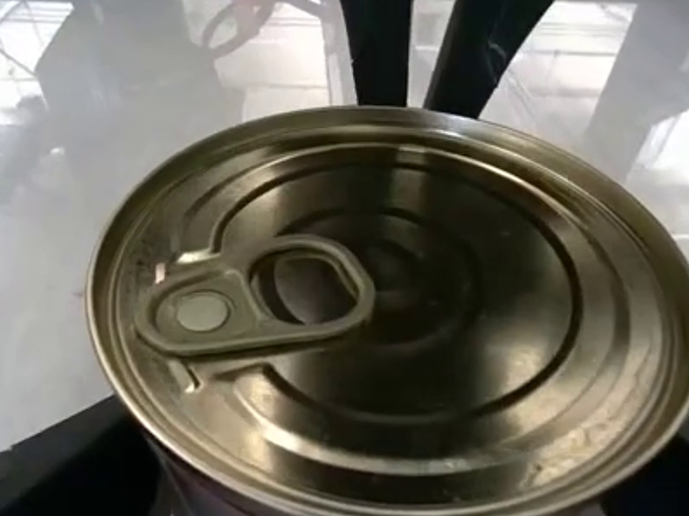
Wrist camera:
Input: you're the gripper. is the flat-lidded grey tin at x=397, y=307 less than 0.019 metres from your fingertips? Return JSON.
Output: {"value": false}
